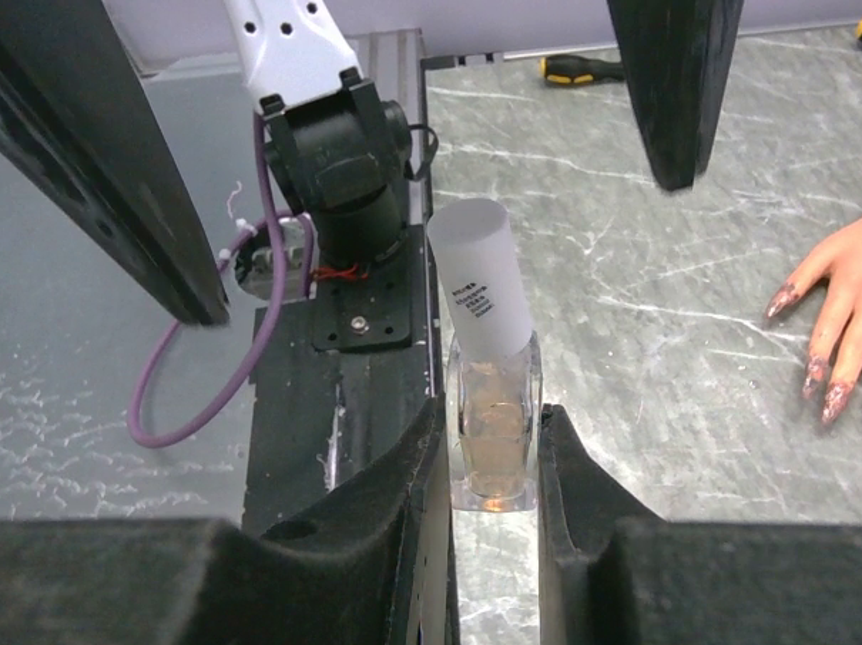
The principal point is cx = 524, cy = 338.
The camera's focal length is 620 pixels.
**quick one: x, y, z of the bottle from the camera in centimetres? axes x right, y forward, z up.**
(-0.6, 12.6, -0.6)

